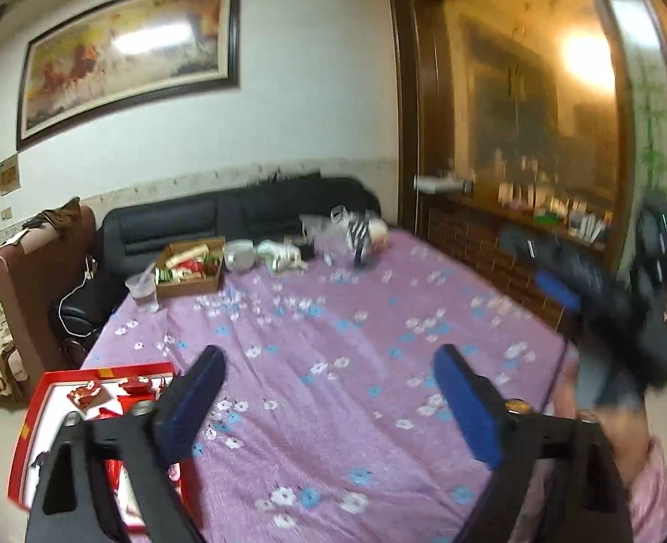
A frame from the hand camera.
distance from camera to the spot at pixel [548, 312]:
90.5 cm.
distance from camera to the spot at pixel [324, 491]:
22.4 cm.
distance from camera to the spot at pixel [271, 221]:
164.8 cm.
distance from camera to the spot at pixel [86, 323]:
93.9 cm.
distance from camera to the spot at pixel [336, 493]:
22.2 cm.
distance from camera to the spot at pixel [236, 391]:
35.9 cm.
